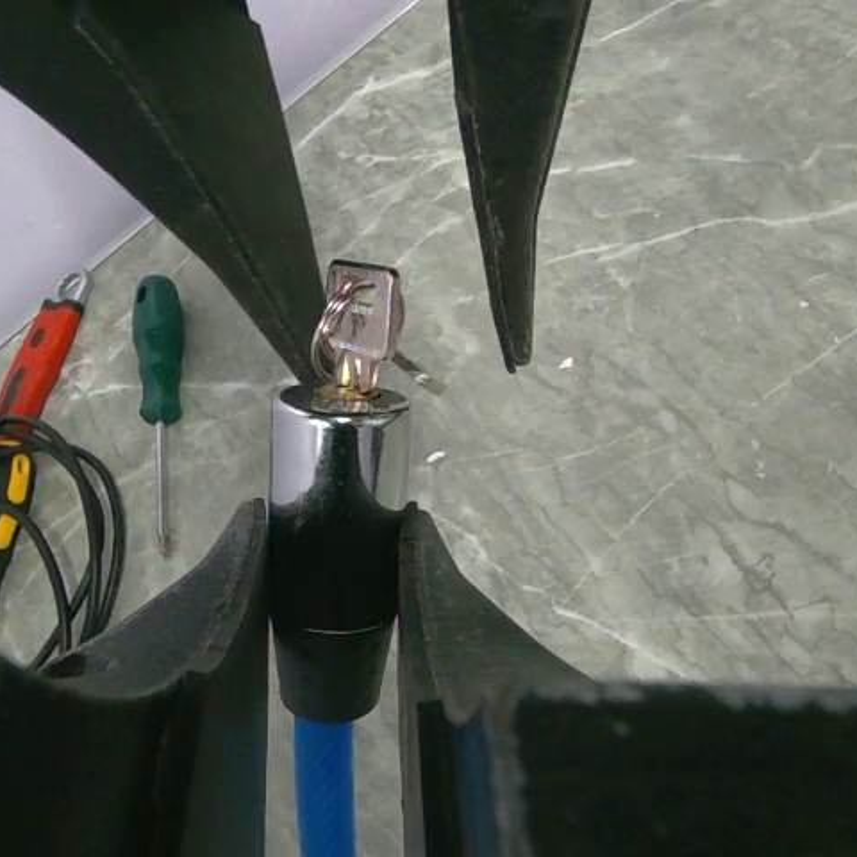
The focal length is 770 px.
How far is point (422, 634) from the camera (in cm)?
8.7
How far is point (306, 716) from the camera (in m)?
0.143
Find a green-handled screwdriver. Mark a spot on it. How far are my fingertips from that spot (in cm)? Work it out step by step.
Where the fingertips would meet: at (346, 524), depth: about 14.9 cm
Green-handled screwdriver: at (156, 302), depth: about 42.5 cm
Forward = object depth - fingertip depth = 42.5 - 14.9 = 27.6 cm
Right of the fingertips: about -11.6 cm
Down from the fingertips: about -8.9 cm
Total distance = sqrt(forward^2 + right^2 + down^2) = sqrt(27.6^2 + (-11.6)^2 + (-8.9)^2) = 31.2 cm
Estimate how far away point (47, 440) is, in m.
0.425
